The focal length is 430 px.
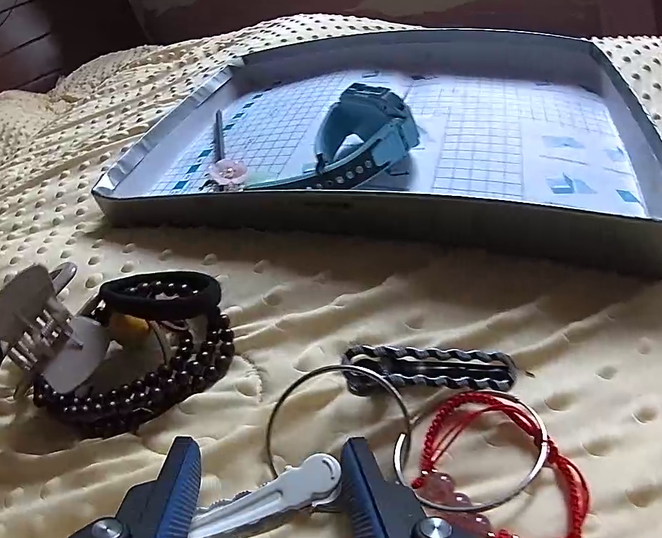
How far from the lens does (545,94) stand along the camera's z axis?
0.911 ft

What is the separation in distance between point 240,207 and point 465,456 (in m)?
0.154

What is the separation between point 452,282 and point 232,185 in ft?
0.487

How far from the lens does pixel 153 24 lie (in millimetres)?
1328

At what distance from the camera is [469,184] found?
218 mm

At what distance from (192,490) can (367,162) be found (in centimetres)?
17.8

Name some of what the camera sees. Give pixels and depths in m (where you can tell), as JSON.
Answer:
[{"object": "black hair tie", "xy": [160, 290]}, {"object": "dark headboard", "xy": [15, 41], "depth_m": 0.915}, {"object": "red cord bracelet", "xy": [484, 469]}, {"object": "wire ring", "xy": [339, 414]}, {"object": "silver key", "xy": [277, 496], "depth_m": 0.103}, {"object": "grey braided cord", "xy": [429, 369]}]

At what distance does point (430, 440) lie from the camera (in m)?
0.113

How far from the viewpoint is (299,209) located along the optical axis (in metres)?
0.195

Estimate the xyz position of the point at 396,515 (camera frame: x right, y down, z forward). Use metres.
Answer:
(0.015, 0.050, 0.077)

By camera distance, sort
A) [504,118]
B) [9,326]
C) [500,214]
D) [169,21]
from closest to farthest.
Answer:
1. [9,326]
2. [500,214]
3. [504,118]
4. [169,21]

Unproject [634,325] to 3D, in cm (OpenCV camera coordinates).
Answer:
(11.6, 1.5, 13.0)

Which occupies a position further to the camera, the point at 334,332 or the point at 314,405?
the point at 334,332

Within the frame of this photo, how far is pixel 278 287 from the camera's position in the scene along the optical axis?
0.586ft

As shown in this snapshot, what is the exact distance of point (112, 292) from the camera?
0.501 ft

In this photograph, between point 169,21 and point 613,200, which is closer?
point 613,200

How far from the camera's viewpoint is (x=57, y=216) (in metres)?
0.295

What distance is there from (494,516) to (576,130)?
250mm
